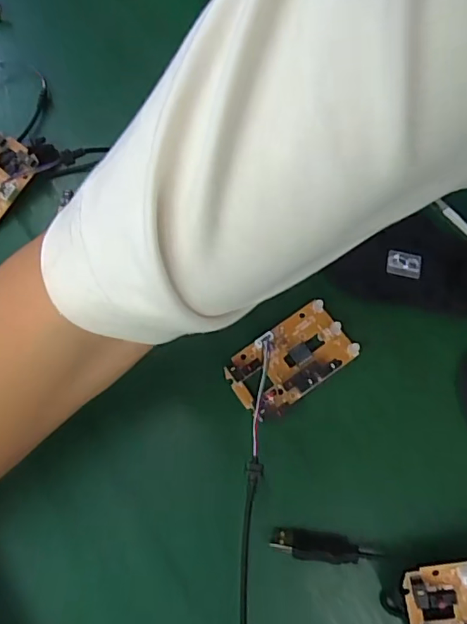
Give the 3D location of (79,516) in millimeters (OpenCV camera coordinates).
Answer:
(-93, 121, 299)

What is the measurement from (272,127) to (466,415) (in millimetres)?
248

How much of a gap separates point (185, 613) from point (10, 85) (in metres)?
0.403

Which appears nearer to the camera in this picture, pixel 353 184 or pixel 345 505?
pixel 353 184

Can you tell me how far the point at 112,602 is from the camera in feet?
0.927

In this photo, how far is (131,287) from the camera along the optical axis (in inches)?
6.71

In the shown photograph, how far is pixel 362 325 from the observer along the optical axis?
326 millimetres

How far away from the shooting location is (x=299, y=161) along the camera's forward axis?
140mm

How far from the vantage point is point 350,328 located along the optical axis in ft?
1.067

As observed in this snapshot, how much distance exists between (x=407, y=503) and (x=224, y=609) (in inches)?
4.75

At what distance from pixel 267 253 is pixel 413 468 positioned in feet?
0.683

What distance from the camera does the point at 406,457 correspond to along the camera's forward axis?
1.027 ft

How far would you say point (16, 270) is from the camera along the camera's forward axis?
202 mm

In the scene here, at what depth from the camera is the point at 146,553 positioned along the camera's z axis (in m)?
0.295

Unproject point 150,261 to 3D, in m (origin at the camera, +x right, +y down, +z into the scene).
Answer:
(-0.028, -0.017, 0.163)

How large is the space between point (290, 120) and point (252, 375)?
0.206 m

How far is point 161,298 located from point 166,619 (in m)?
0.205

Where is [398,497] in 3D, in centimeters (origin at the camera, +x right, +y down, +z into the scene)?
(9.6, 10.8, 30.8)

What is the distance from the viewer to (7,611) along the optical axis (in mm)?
279

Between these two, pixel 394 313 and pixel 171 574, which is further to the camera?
pixel 394 313

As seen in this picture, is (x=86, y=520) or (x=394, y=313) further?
(x=394, y=313)
